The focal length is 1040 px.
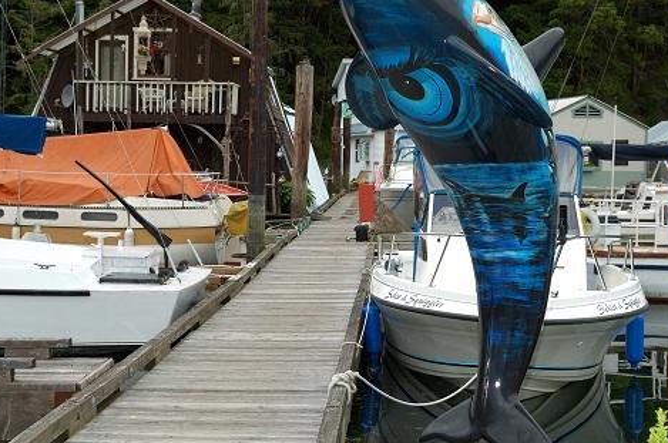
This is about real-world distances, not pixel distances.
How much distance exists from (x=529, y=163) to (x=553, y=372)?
241 inches

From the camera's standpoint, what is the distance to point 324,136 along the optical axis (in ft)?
172

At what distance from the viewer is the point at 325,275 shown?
15466 millimetres

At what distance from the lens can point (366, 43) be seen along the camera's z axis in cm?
509

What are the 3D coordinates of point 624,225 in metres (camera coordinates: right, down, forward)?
(6.04, 0.09, 21.80)

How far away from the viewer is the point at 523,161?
17.8 feet

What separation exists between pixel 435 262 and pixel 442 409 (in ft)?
5.53

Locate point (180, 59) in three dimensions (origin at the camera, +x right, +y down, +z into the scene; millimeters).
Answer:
(-4308, -4547, 28935)

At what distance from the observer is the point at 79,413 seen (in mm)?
7639

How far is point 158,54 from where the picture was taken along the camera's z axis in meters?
29.1

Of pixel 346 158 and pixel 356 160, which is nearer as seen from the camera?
pixel 346 158

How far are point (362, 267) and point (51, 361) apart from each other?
22.2ft

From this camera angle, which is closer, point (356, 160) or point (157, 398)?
point (157, 398)

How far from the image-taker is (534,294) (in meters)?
5.74

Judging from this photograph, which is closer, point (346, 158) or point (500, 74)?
point (500, 74)

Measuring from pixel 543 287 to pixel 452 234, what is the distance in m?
5.95

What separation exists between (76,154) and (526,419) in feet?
50.3

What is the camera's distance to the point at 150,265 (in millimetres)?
12715

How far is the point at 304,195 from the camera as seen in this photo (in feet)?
77.2

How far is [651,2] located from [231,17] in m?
20.8

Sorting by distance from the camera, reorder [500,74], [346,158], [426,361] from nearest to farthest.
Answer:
[500,74] < [426,361] < [346,158]

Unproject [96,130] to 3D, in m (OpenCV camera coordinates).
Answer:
(-6.68, -2.56, 29.01)

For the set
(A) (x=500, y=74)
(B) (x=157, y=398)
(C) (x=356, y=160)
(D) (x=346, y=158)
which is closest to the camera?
(A) (x=500, y=74)
